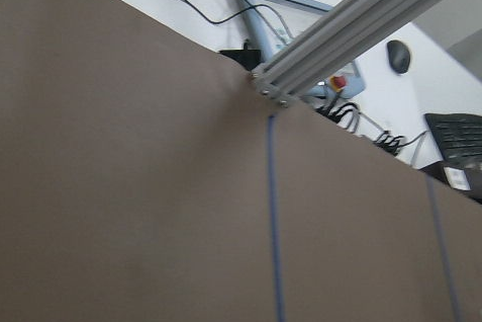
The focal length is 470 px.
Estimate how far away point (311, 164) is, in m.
0.667
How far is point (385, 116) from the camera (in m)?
1.103
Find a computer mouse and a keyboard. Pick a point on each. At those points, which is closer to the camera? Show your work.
Computer mouse: pixel (397, 50), depth ~ 121.6 cm
Keyboard: pixel (465, 137), depth ~ 134.0 cm
Depths: 121.6 < 134.0
Closer to the camera: computer mouse
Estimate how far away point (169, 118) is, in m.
0.522
